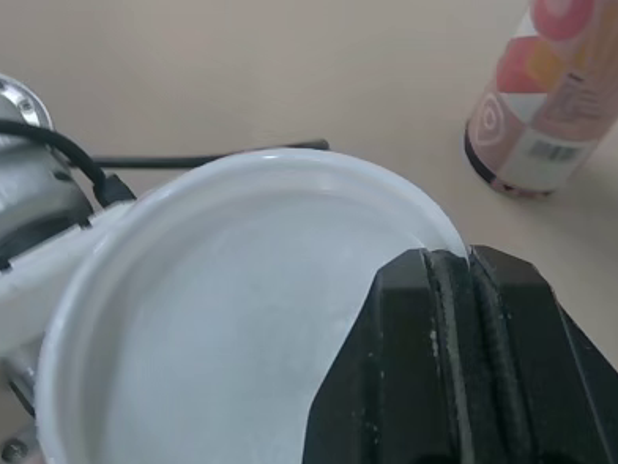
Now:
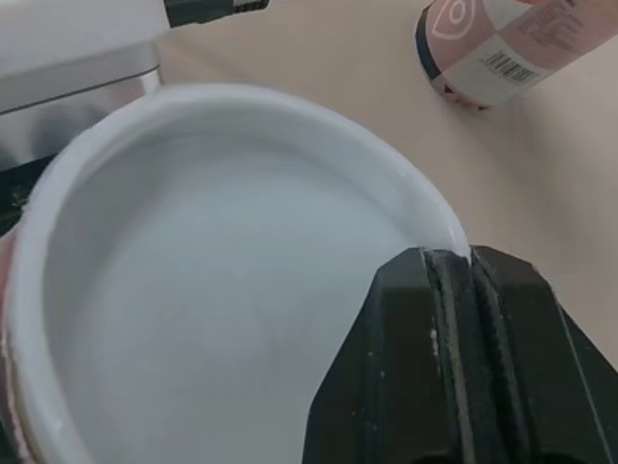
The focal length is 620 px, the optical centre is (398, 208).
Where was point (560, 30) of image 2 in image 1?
[581, 105]
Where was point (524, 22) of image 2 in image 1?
[547, 110]
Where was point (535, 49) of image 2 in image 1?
[567, 128]
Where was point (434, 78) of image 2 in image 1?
[491, 181]
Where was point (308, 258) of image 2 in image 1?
hidden
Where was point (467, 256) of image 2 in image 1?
on the gripper
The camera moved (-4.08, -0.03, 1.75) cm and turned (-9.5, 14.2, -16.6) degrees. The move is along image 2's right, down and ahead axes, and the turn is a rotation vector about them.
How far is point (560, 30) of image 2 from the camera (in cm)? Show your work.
Same point in image 1: (581, 105)
Lens distortion: small
With the camera's turn undone = (581, 105) rotated by (9.5, -14.2, 16.6) degrees = (463, 39)
Parallax in x = 463 - 560 = -97 px
Pixels from centre = 463 - 398 = 65 px
Depth = (focal length · move right - pixels from centre · move ahead) / parallax = (620 · (-4.08) - 65 · 1.75) / (-97) = (-2529.6 - 113.75) / (-97) = -2643.35 / (-97) = 27.3 cm
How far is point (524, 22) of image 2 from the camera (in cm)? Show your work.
Same point in image 1: (547, 110)
Lens distortion: small
With the camera's turn undone = (547, 110) rotated by (9.5, -14.2, 16.6) degrees = (431, 32)
Parallax in x = 431 - 524 = -93 px
Pixels from centre = 431 - 398 = 33 px
Depth = (focal length · move right - pixels from centre · move ahead) / parallax = (620 · (-4.08) - 33 · 1.75) / (-93) = (-2529.6 - 57.75) / (-93) = -2587.35 / (-93) = 27.8 cm
